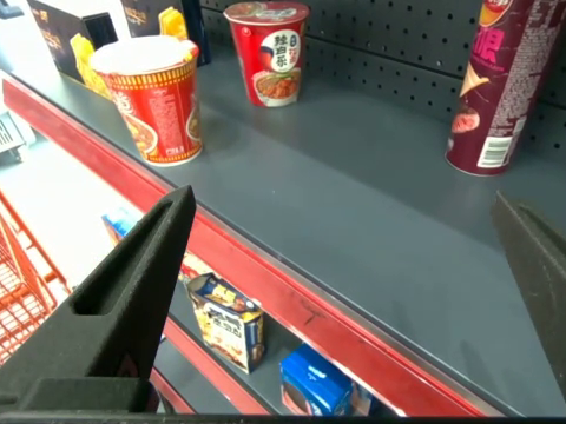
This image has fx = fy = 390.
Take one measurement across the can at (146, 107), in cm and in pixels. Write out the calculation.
Actual size ≈ 13.1 cm
Opposite edges: (144, 37), (149, 162)
Size in the image = sqrt((149 - 144)^2 + (162 - 37)^2) = 125 px
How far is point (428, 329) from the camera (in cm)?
29.7
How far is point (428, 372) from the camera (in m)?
0.274
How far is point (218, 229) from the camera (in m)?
0.377
